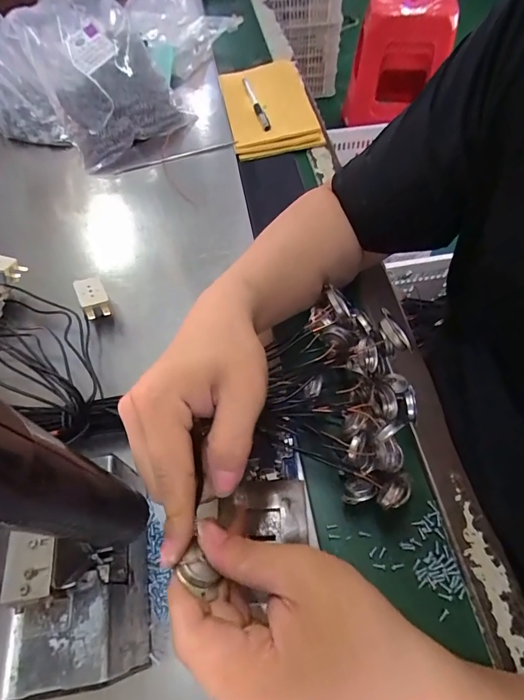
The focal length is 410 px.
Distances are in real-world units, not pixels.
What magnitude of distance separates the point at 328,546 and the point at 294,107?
2.114 feet

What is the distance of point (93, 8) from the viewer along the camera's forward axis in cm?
60.1

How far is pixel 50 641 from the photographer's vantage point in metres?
0.220

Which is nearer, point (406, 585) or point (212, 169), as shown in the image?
point (406, 585)

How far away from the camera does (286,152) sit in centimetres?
59.2

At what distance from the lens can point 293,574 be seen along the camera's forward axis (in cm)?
20.2

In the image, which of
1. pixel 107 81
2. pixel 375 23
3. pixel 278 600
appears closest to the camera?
pixel 278 600

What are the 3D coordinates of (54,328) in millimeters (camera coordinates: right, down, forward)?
(-239, -25, 471)

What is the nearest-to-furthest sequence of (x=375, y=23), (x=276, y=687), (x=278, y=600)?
(x=276, y=687) < (x=278, y=600) < (x=375, y=23)

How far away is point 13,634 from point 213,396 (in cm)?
17.0

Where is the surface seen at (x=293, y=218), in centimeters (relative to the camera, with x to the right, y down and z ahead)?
(2.9, -12.2, 38.0)

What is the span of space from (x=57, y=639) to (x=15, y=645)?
2.3 cm

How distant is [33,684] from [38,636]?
2.1 centimetres

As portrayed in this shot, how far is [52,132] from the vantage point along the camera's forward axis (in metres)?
0.594

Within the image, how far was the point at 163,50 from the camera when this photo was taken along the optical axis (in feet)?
2.247

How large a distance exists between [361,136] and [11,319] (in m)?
1.352

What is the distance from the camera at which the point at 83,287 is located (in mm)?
415

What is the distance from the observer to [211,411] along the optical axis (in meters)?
0.220

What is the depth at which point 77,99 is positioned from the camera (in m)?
0.547

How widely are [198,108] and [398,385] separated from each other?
20.29 inches

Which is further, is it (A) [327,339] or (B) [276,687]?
(A) [327,339]

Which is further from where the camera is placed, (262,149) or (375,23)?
(375,23)

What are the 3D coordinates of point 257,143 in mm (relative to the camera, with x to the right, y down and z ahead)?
(-6, -297, 591)
